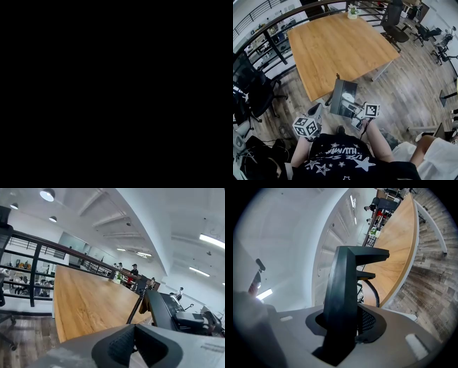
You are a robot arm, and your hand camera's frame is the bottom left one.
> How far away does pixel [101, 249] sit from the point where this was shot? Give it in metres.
6.61 metres
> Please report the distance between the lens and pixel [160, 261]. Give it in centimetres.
282 centimetres
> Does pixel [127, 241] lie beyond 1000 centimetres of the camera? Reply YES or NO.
NO
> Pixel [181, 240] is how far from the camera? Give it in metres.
2.22 metres
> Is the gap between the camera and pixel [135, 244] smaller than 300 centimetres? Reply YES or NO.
NO
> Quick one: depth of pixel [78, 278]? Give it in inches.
27 inches
